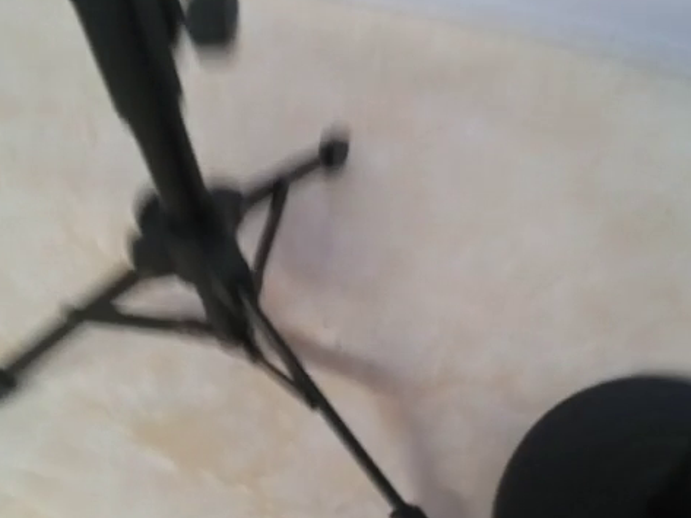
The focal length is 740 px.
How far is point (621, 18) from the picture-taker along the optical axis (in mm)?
384

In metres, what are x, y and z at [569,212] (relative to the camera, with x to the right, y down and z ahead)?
(0.095, -0.020, 0.309)

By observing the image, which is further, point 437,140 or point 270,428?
point 437,140

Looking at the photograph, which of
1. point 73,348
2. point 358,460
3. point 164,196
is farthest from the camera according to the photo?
point 73,348

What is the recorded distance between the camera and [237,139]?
0.353 metres

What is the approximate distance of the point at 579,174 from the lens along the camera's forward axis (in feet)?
1.055

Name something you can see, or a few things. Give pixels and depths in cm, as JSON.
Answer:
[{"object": "small black tripod stand", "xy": [197, 238], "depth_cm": 21.5}]

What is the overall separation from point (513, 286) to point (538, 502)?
9.3 centimetres

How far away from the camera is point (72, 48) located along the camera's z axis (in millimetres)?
416

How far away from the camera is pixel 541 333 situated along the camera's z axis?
0.904 ft

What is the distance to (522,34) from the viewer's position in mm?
384

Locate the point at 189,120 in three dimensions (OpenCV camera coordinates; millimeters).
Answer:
(-78, -69, 365)

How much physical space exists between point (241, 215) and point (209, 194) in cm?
2.8

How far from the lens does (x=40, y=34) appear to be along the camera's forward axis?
0.431m

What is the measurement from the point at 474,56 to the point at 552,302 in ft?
0.503

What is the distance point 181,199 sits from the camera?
20.3 centimetres

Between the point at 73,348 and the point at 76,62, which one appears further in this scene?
the point at 76,62

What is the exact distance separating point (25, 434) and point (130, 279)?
79 mm
